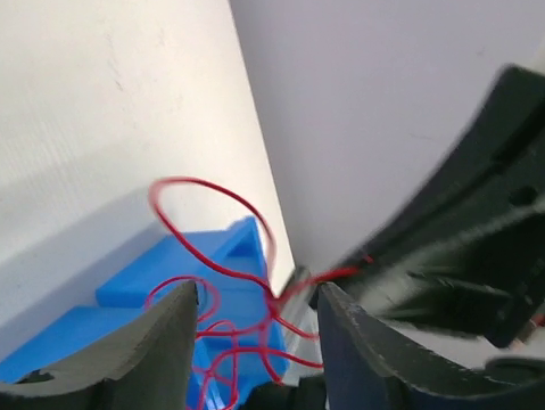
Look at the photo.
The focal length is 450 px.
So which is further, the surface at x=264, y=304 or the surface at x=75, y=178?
the surface at x=264, y=304

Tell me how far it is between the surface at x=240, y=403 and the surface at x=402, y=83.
about 53 centimetres

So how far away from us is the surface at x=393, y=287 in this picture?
about 16 centimetres

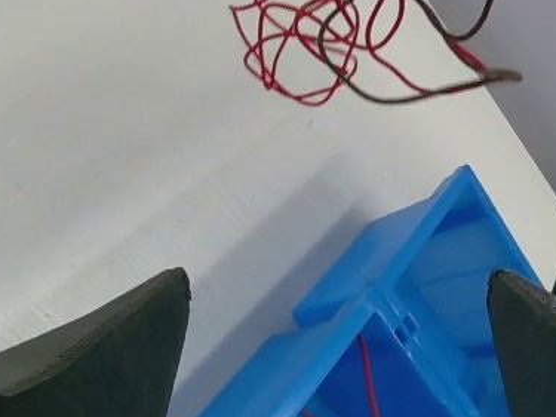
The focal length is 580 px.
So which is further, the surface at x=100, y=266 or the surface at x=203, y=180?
the surface at x=203, y=180

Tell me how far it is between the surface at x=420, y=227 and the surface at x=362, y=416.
about 14 centimetres

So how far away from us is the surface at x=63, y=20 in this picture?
about 40 centimetres

